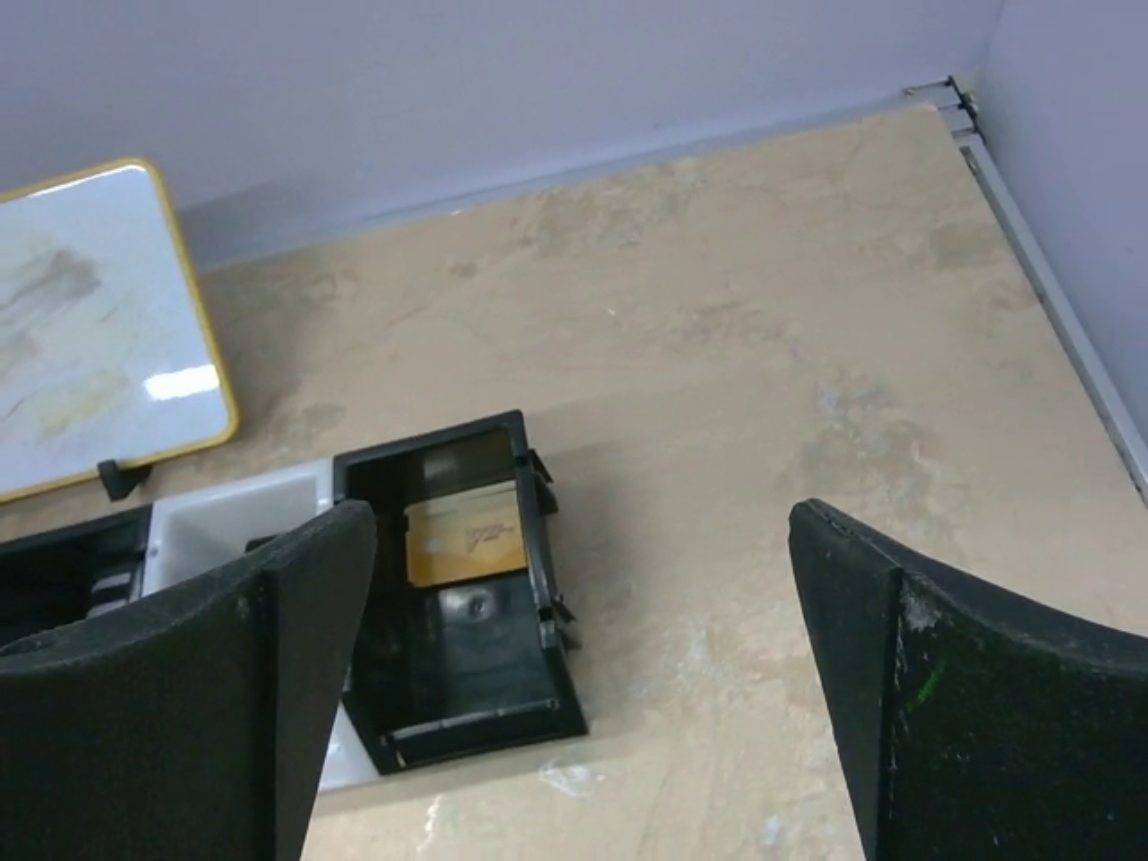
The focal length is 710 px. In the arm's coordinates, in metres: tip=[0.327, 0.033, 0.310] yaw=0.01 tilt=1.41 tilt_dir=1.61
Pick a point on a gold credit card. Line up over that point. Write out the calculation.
Gold credit card: pixel (463, 537)
Where the gripper would land: (689, 715)
Gap right in the image ~ -0.137 m
Gap up in the image ~ 0.112 m
Image right, in the arm's axes = (cos(yaw), sin(yaw)) = (cos(0.01), sin(0.01)) = (1.000, 0.010)
Image up, in the arm's axes = (-sin(yaw), cos(yaw)) = (-0.010, 1.000)
Move = gap right * image right + gap up * image up = -0.137 * (1.000, 0.010) + 0.112 * (-0.010, 1.000) = (-0.138, 0.111) m
Goal = tip + move = (0.327, 0.033) + (-0.138, 0.111) = (0.189, 0.144) m
Length of the move = sqrt((-0.138)**2 + 0.111**2) = 0.177 m
Lined up before the move (within 0.02 m)? 0.177 >= 0.02, so no
